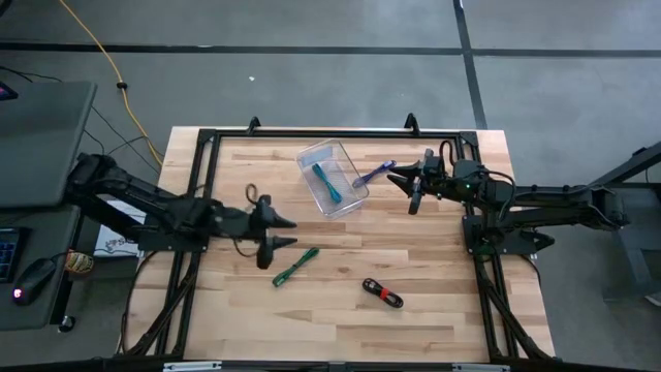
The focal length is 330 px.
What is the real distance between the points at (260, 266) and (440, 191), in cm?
46.8
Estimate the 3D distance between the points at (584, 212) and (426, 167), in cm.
35.6
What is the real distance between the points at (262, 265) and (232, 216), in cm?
14.6
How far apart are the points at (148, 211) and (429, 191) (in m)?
0.709
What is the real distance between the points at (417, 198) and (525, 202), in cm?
24.4
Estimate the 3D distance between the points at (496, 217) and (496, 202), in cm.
15.9
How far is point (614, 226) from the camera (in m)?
0.719
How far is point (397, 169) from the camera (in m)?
0.863
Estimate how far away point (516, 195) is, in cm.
76.2
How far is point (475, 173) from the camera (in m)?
0.728
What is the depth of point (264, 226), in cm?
76.5
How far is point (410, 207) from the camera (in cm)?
78.9
